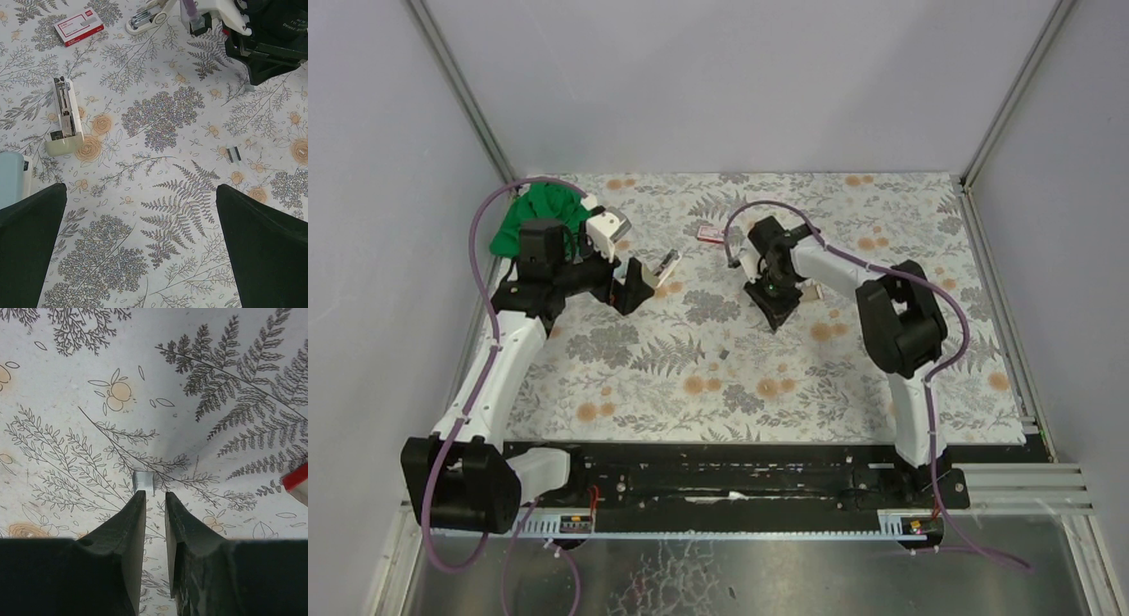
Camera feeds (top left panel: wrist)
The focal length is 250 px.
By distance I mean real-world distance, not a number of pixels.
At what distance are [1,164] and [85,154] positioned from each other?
10.7cm

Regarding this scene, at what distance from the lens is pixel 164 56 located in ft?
1.312

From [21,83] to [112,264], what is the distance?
0.292m

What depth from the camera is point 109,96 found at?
0.376 meters

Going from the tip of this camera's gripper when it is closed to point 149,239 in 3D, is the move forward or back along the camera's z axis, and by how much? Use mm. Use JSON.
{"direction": "forward", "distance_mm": 188}

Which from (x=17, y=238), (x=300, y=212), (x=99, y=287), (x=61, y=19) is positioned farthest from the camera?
(x=61, y=19)

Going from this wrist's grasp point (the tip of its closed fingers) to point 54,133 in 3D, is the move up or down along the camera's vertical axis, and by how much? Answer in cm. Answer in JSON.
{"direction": "up", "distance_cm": 4.4}

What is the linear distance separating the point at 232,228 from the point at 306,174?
318 mm

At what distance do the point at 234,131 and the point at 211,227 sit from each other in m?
0.147

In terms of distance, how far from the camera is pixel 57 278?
12.37 inches

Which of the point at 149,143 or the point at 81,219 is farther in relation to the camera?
the point at 149,143

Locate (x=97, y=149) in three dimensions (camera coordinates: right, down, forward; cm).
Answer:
(-8.1, -0.6, 35.6)

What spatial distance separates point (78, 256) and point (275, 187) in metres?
0.296

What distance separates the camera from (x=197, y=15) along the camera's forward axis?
26.0 centimetres

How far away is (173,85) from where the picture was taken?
1.280 feet

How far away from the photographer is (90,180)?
34.6cm

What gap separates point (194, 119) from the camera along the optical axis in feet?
1.252

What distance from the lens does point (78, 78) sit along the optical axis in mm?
377

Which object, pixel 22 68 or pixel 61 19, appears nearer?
pixel 22 68

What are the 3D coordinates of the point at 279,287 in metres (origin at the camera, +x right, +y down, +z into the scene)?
(0.041, 0.044, 0.081)

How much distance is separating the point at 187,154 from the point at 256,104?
5.54 inches

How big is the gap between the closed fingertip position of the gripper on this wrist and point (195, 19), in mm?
204

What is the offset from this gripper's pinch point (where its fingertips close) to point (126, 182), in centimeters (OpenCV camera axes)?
(-3.0, 1.9, 20.2)

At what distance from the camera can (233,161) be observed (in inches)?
14.66

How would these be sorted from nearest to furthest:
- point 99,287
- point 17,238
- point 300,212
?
1. point 17,238
2. point 99,287
3. point 300,212

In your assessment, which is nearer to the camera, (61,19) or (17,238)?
(17,238)

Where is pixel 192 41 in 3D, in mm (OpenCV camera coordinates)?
(62, -184, 411)
